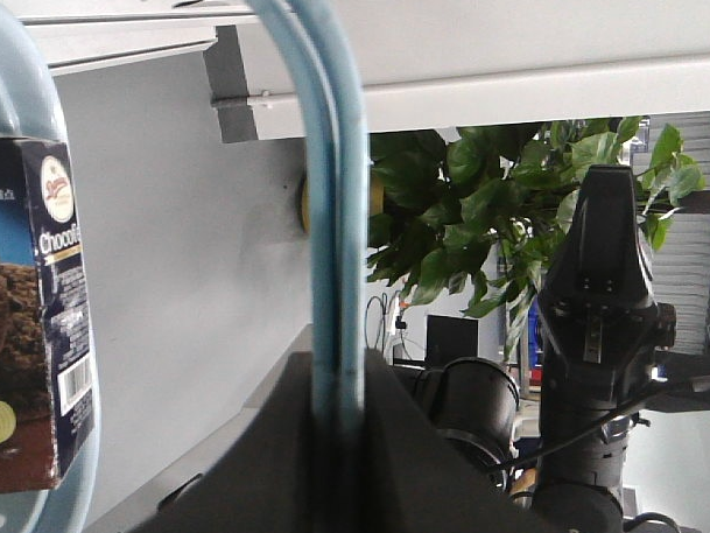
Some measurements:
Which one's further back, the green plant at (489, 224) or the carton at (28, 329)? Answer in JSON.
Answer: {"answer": "green plant"}
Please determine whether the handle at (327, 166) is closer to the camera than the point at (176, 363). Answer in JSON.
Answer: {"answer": true}
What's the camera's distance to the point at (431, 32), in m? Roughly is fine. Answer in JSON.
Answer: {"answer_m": 1.20}
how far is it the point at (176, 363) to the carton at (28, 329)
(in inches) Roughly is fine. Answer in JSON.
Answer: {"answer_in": 52}
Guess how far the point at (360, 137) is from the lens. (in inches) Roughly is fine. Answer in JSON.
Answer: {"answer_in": 3}
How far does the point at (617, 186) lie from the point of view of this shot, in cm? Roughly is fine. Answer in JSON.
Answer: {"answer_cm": 33}
